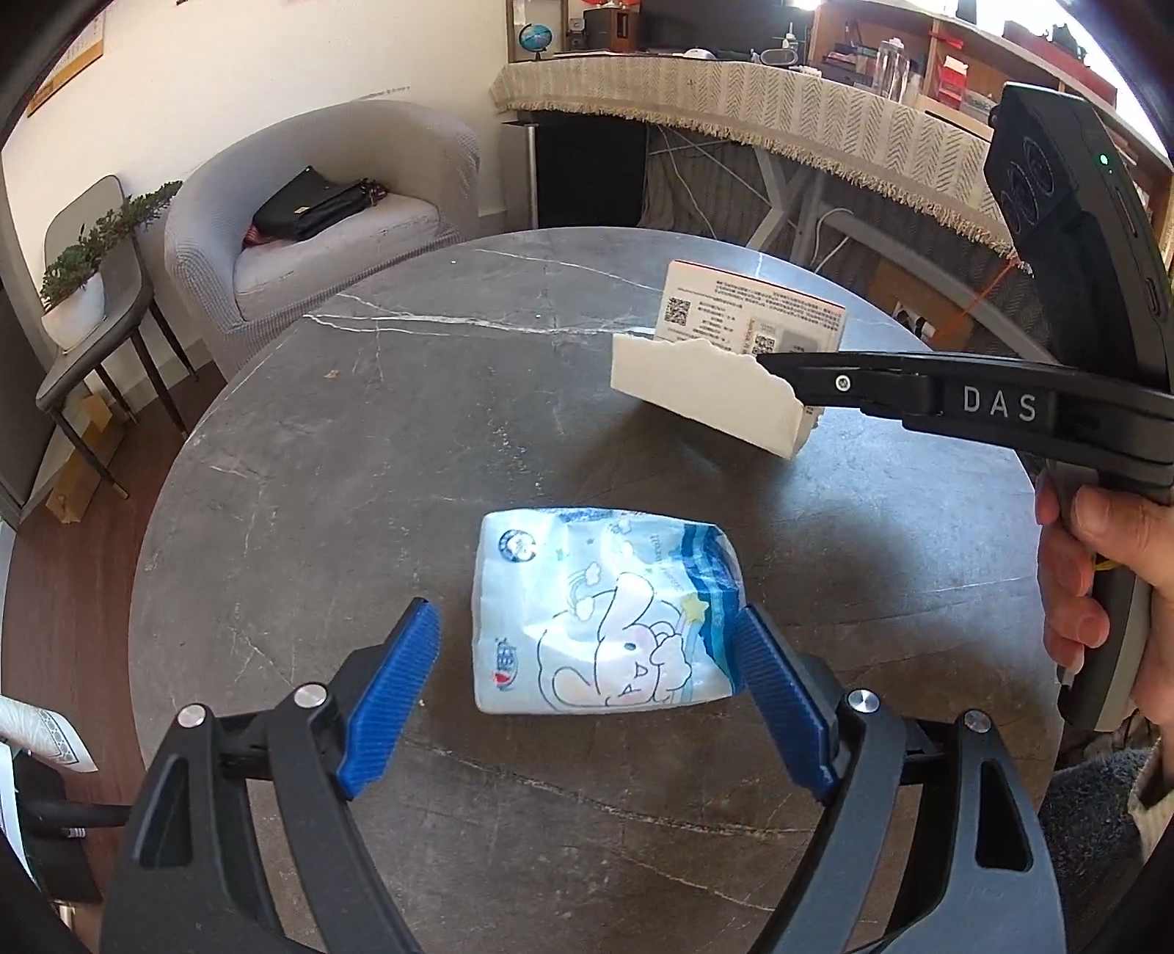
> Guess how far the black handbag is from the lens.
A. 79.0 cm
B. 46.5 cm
A.
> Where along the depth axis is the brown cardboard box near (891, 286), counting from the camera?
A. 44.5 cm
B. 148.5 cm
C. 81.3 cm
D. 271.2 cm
C.
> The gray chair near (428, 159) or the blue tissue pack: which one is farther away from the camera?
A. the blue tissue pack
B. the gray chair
B.
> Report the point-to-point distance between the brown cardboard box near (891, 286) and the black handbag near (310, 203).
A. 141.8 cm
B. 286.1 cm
A.
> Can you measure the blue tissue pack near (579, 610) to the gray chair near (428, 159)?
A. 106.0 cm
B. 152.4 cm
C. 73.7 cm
A.
